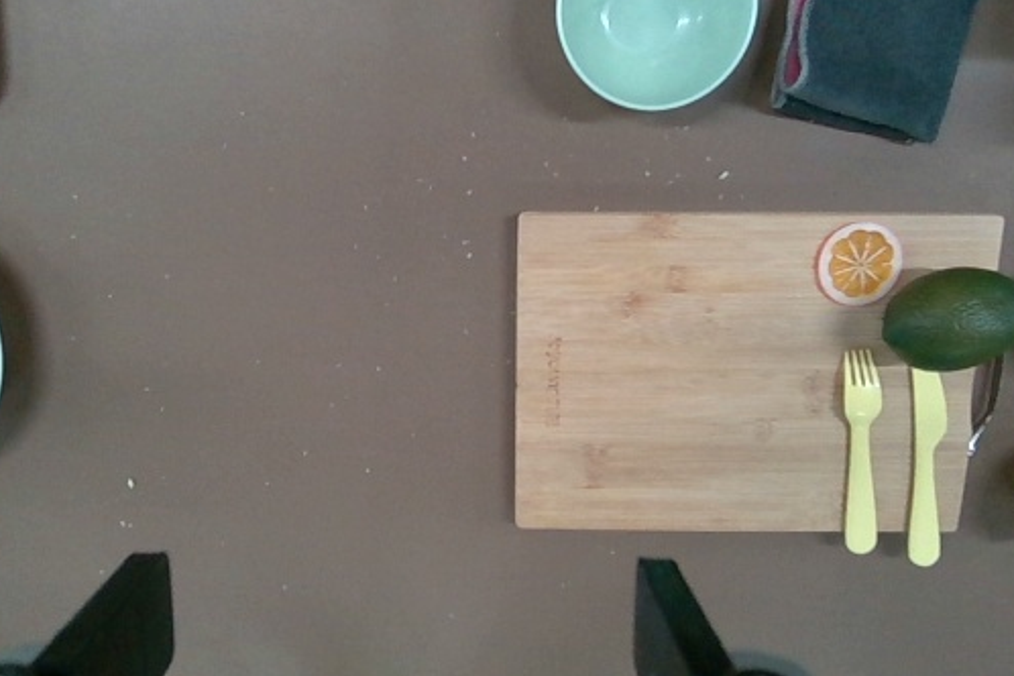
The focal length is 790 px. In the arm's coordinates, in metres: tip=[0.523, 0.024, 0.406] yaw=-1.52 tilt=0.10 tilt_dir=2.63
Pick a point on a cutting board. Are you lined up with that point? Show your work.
Cutting board: at (683, 339)
Where the gripper would land: (473, 259)
Offset right in the image ≈ 0.148 m
Offset up in the image ≈ -0.056 m
Image right, in the arm's axes = (cos(yaw), sin(yaw)) = (cos(-1.52), sin(-1.52)) = (0.051, -0.999)
Image up, in the arm's axes = (-sin(yaw), cos(yaw)) = (0.999, 0.051)
Move = offset right * image right + offset up * image up = 0.148 * (0.051, -0.999) + (-0.056) * (0.999, 0.051) = (-0.048, -0.151) m
Goal = tip + move = (0.523, 0.024) + (-0.048, -0.151) = (0.475, -0.127) m
Length of the move = sqrt((-0.048)^2 + (-0.151)^2) = 0.158 m
Lined up (within 0.02 m)? 0.158 >= 0.02, so no
